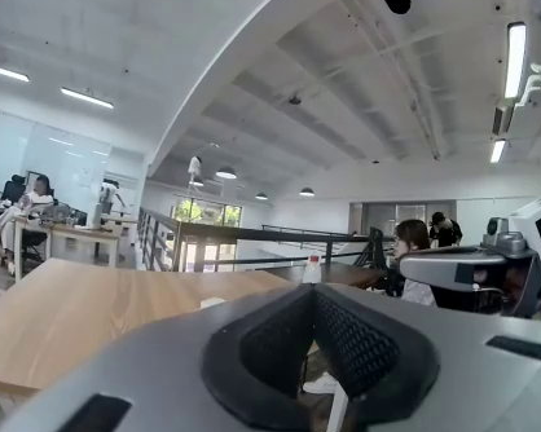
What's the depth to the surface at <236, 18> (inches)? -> 74.8 inches
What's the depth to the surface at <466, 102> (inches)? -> 78.8 inches
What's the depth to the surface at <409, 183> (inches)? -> 193.1 inches
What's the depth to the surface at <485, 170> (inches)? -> 124.7 inches
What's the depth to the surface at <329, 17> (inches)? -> 63.1 inches
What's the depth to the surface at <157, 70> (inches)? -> 122.8 inches
